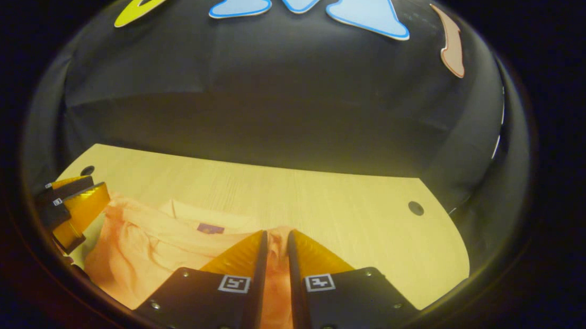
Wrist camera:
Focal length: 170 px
So which is further, the pale wooden table at (361, 219) or the spot at pixel (259, 222)?
(A) the spot at pixel (259, 222)
(B) the pale wooden table at (361, 219)
B
Nearer to camera: the spot at pixel (197, 201), or the spot at pixel (419, 199)?
(A) the spot at pixel (197, 201)
(B) the spot at pixel (419, 199)
A
Give me the depth of the spot at pixel (145, 172).
(A) 0.39 m
(B) 0.91 m
(C) 0.59 m
(D) 0.25 m
D
Need depth of the spot at pixel (285, 175) from the camera.
(A) 0.67 m
(B) 0.35 m
(C) 0.10 m
(D) 0.19 m
B
The spot at pixel (205, 157) — depth?
(A) 0.34 m
(B) 0.24 m
A
Depth of the spot at pixel (277, 127) from the viewer?
(A) 0.45 m
(B) 0.31 m
B
